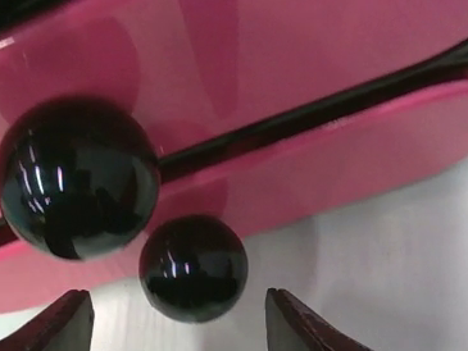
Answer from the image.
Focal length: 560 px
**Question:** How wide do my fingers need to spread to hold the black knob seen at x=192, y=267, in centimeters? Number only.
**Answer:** 2.8

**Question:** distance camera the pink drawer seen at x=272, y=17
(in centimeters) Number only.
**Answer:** 8.9

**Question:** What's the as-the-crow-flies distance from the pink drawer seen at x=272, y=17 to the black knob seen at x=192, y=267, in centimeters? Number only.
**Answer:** 6.8

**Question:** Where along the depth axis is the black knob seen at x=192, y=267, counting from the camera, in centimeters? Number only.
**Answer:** 14.0

